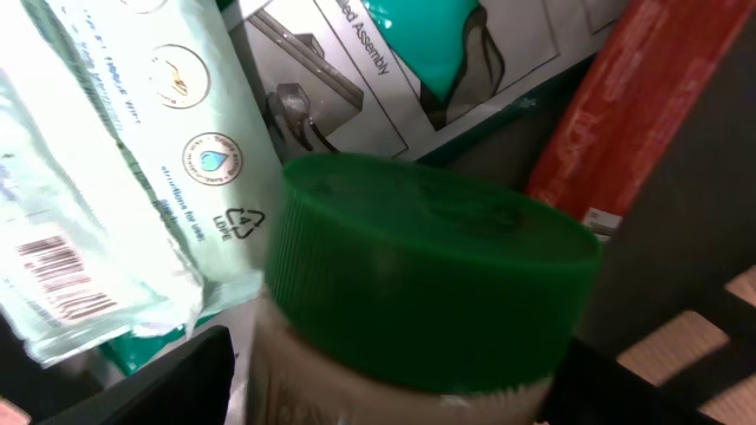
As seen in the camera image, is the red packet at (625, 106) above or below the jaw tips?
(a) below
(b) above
(b) above
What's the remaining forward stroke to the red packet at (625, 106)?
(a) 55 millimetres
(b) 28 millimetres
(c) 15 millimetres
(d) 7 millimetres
(b) 28 millimetres
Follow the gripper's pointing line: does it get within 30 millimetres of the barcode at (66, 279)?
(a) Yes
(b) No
(b) No
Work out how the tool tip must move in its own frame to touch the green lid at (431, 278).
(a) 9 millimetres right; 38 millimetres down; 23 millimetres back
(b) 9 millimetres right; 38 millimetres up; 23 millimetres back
(b) 9 millimetres right; 38 millimetres up; 23 millimetres back
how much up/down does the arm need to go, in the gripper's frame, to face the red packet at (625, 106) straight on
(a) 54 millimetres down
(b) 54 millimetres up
(b) 54 millimetres up
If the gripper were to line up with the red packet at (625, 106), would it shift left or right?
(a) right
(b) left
(a) right
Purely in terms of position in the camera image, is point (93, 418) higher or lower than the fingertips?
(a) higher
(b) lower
(b) lower
